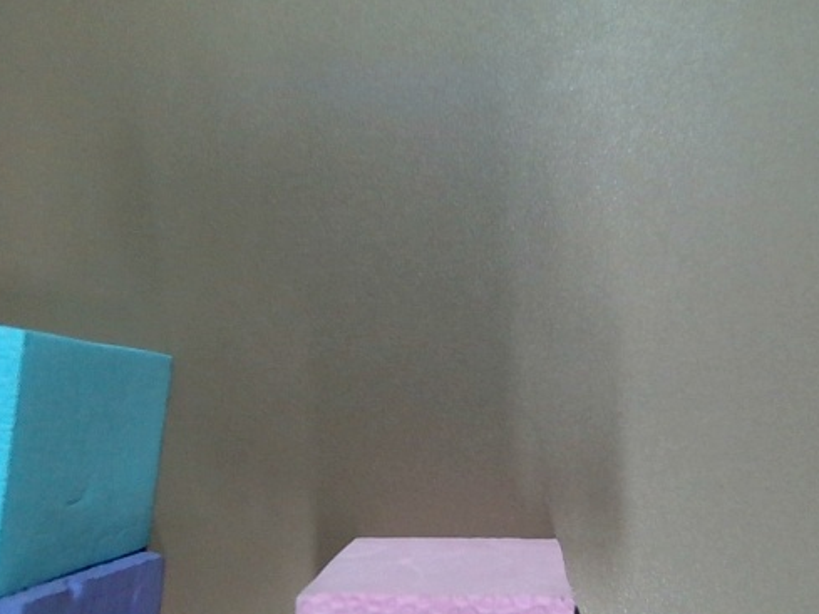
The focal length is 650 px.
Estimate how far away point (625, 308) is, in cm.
19.6
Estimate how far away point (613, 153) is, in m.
0.198
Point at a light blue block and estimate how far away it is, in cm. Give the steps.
Position in the image: (56, 419)
Edges: (58, 337), (58, 576)
Size in the image = 576 - 337 = 239 px
True size ≈ 5.8 cm
Distance from the camera = focal length × true size / size in the image = 650 × 5.8 / 239 = 15.8 cm
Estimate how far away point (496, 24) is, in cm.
20.1
